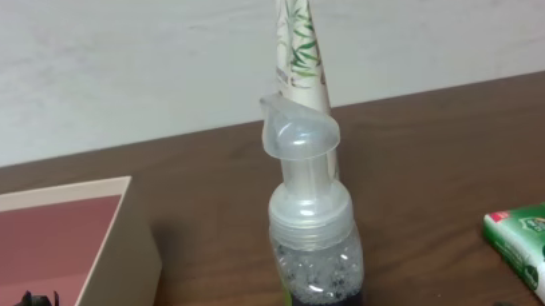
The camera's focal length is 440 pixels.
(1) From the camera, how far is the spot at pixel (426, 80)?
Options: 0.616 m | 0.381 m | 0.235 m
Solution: 0.616 m
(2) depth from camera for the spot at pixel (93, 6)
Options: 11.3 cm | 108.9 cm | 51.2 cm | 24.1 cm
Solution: 51.2 cm
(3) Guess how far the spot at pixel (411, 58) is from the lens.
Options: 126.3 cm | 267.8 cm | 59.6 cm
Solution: 59.6 cm
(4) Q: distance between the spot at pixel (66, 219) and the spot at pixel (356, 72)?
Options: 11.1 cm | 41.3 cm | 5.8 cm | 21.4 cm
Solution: 41.3 cm
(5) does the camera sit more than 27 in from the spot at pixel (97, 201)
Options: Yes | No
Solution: No
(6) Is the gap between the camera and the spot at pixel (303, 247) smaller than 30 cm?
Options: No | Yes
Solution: Yes
